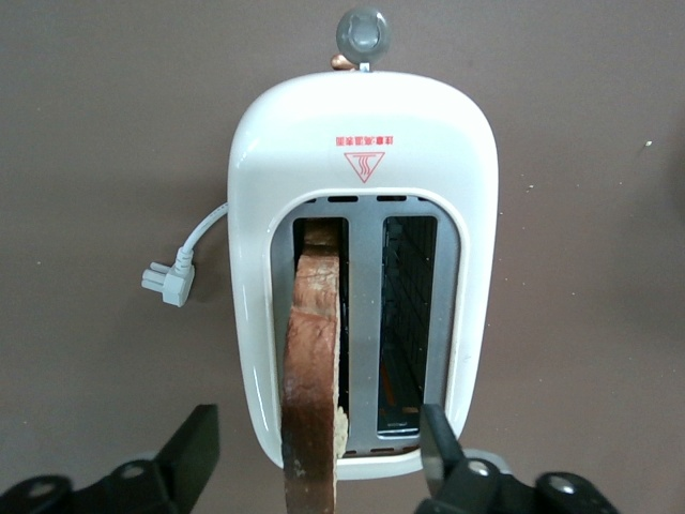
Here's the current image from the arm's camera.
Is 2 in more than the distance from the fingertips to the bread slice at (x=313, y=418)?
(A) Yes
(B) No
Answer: A
